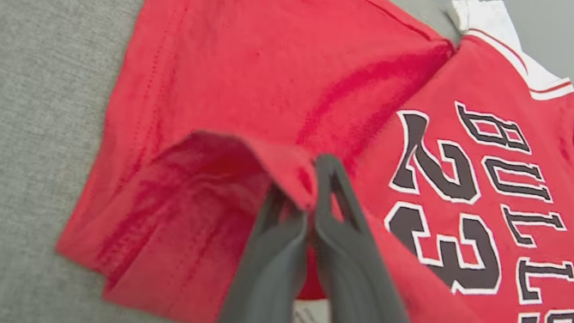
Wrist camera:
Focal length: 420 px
distance from camera to pixel (x=335, y=175)?
=> roughly 95 mm
Taking depth into account, what's the distance between pixel (x=92, y=147) and pixel (x=551, y=232)?
=> roughly 273 mm
depth of pixel (x=92, y=147)
=> roughly 150 mm
what depth is pixel (x=138, y=27) at
=> roughly 175 mm
nearer the camera? pixel (x=551, y=232) or pixel (x=206, y=196)
=> pixel (x=206, y=196)
Would you say pixel (x=12, y=148) is behind pixel (x=573, y=185), depth-wise, from the camera's view? Yes or no?
=> no
